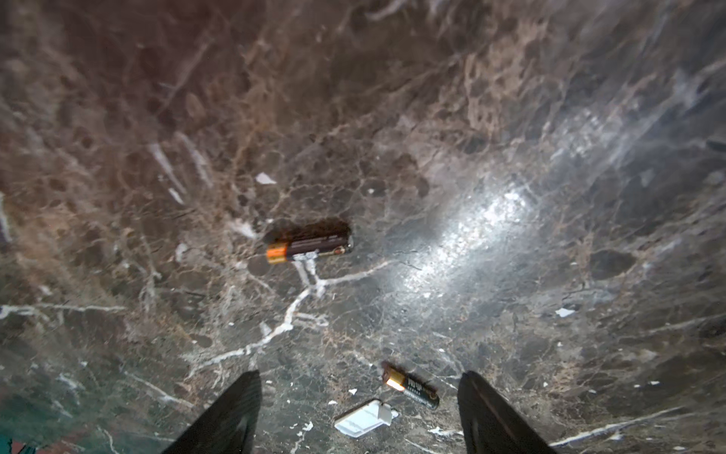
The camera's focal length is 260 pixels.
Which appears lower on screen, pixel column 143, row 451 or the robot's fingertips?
pixel column 143, row 451
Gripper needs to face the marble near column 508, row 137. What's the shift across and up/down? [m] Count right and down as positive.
0.055, -0.076
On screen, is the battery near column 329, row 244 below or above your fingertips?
above
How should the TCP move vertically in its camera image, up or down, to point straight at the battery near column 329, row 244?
up
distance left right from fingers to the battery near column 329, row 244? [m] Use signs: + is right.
-0.012
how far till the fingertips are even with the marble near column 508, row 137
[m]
0.034
